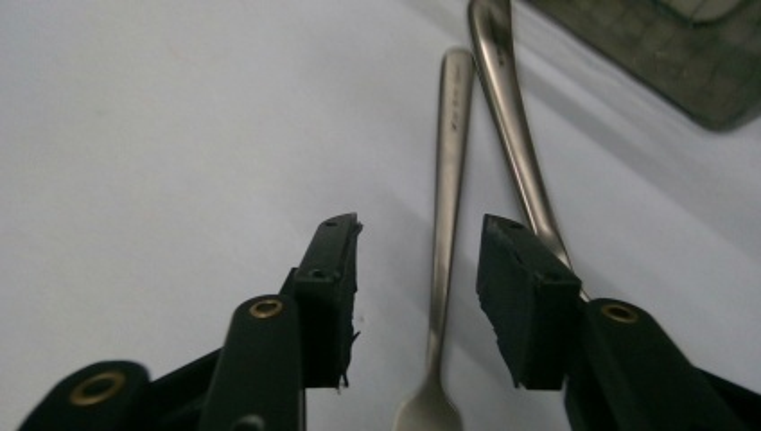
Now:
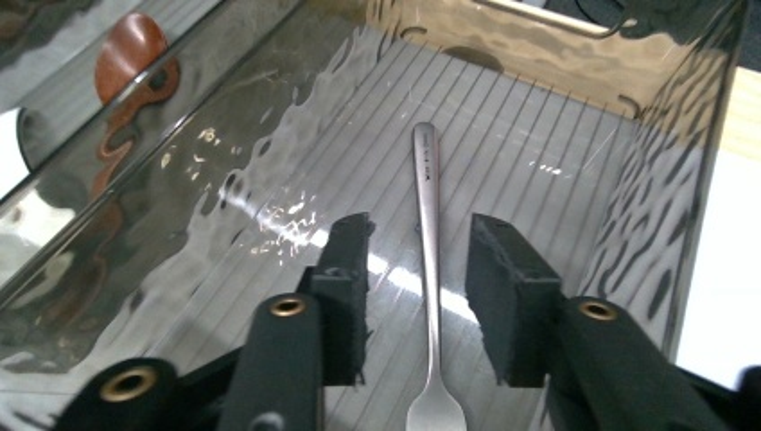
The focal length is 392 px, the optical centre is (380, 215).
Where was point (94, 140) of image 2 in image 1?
out of view
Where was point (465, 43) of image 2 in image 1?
out of view
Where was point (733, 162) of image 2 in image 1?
out of view
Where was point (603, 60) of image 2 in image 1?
out of view
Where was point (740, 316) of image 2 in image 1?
out of view
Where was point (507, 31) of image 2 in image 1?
out of view
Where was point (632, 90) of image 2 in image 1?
out of view
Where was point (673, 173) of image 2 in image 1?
out of view
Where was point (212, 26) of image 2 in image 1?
out of view
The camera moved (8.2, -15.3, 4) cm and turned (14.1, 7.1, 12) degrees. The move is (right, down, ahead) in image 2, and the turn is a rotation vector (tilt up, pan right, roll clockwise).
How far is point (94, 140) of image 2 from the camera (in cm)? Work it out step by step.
Match in image 1: out of view, so can't triangulate
Estimated depth ≈ 12.8 cm
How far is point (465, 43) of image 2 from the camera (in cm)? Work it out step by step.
Match in image 1: out of view, so can't triangulate
Estimated depth ≈ 23.4 cm
